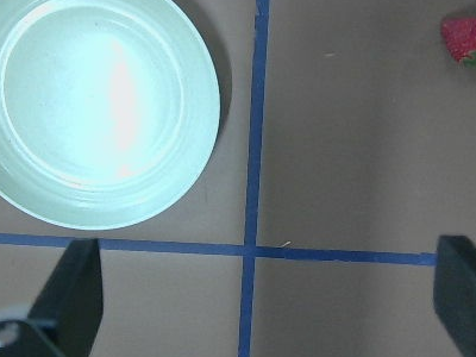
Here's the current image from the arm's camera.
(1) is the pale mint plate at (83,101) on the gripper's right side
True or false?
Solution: false
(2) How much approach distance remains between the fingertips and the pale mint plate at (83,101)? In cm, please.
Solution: 25.9 cm
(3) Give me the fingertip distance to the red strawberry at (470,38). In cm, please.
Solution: 27.3 cm
